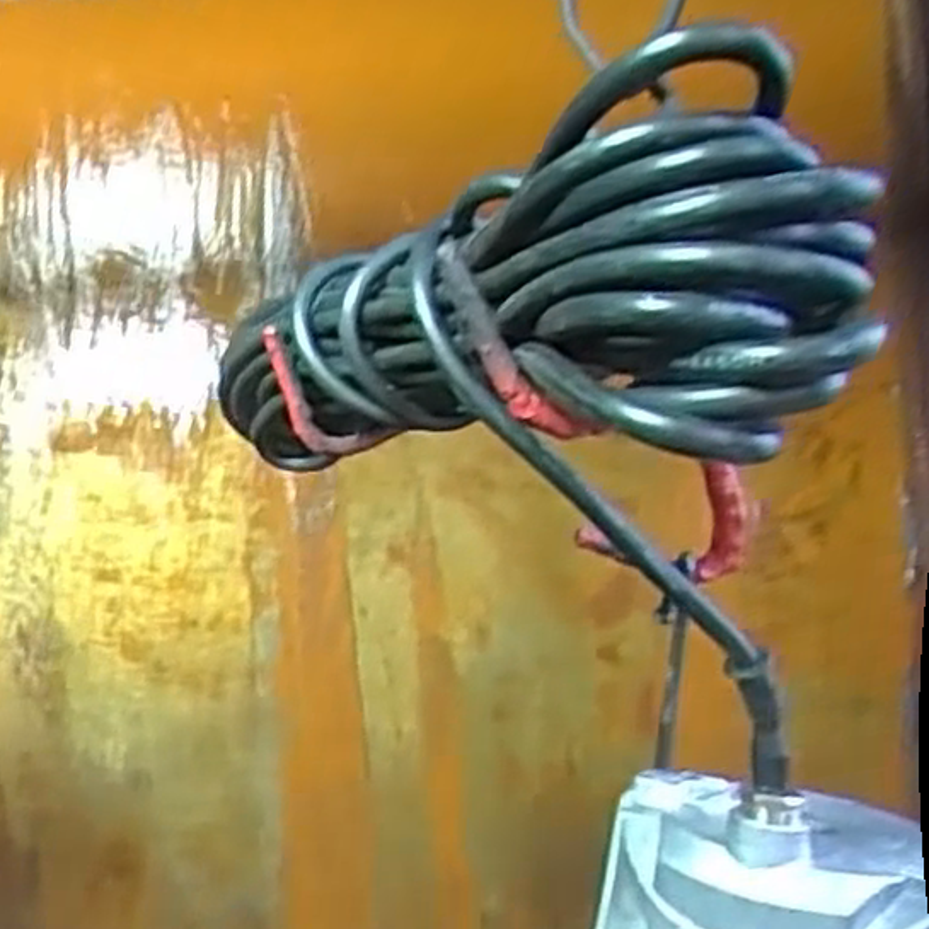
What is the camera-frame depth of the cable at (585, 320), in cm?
39.6
